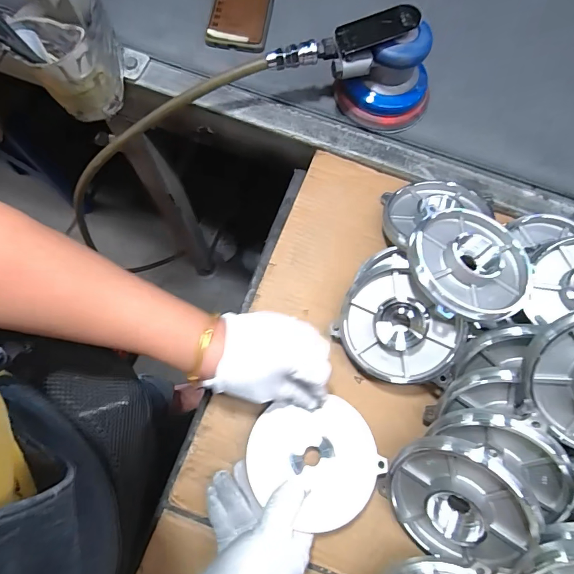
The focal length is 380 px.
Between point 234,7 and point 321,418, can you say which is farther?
point 234,7

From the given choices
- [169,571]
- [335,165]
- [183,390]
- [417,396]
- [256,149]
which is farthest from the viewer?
[183,390]

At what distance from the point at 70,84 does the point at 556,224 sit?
1.820 feet

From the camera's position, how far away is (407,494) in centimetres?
33.8

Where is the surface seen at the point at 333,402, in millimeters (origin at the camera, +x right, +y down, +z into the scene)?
(44, 108, 357)

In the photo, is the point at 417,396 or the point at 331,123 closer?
the point at 417,396

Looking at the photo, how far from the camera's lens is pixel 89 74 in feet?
1.41

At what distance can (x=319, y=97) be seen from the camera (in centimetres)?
48.5

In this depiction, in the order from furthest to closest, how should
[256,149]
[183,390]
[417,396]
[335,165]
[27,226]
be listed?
[183,390] → [256,149] → [335,165] → [417,396] → [27,226]

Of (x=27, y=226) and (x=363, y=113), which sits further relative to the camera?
(x=363, y=113)

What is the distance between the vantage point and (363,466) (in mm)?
338

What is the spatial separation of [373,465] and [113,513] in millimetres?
214

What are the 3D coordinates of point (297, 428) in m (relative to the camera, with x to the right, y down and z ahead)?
(0.009, 0.130, 0.349)

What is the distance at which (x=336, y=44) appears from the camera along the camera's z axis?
0.42 meters

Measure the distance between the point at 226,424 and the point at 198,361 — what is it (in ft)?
0.30

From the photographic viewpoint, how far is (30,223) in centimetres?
26.5

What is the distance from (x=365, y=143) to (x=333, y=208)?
3.74 inches

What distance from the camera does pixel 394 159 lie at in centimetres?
45.8

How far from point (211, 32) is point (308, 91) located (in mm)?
154

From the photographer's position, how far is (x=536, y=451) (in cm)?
29.8

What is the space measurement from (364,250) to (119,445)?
0.30 metres

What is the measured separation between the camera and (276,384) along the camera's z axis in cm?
31.8

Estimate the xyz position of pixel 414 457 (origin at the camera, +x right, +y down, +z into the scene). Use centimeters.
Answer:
(10.8, 14.5, 32.6)
